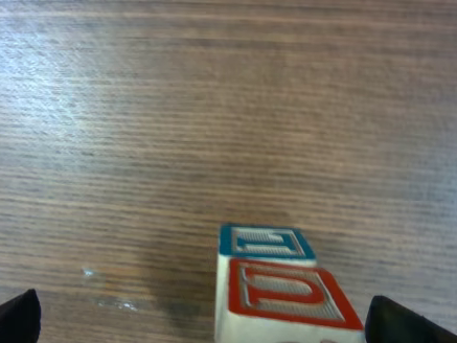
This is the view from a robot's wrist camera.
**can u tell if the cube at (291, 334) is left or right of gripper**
The cube at (291, 334)? right.

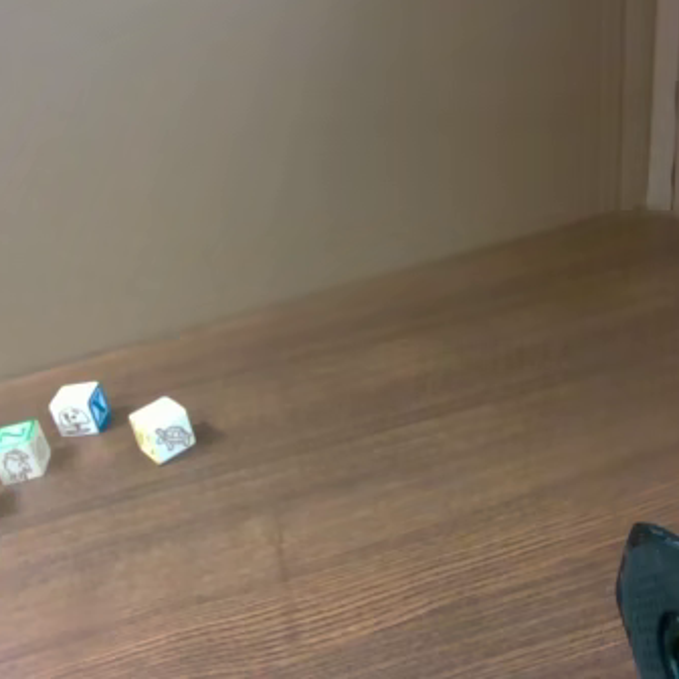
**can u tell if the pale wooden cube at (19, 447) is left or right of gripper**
The pale wooden cube at (19, 447)? left.

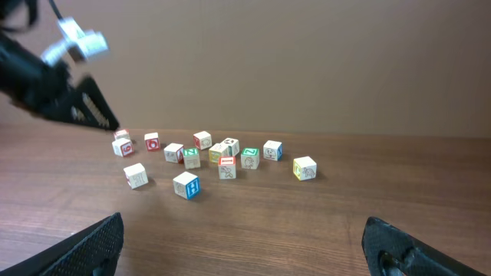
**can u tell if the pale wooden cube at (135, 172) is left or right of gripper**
The pale wooden cube at (135, 172)? left.

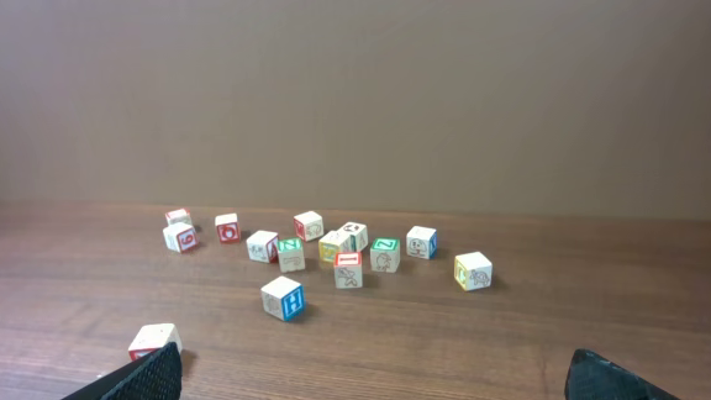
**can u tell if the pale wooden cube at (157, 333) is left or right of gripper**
The pale wooden cube at (157, 333)? left.

